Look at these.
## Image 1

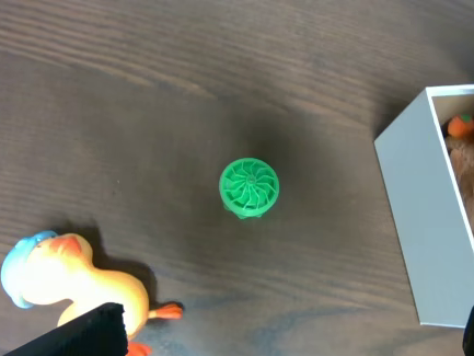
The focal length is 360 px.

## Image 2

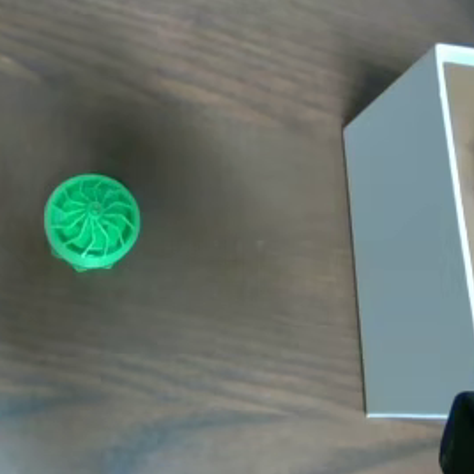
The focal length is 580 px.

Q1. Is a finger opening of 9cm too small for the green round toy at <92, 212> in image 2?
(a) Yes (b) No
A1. (b)

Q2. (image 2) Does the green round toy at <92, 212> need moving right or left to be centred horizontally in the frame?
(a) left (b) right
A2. (b)

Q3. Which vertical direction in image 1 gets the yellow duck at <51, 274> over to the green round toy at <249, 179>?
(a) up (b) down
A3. (a)

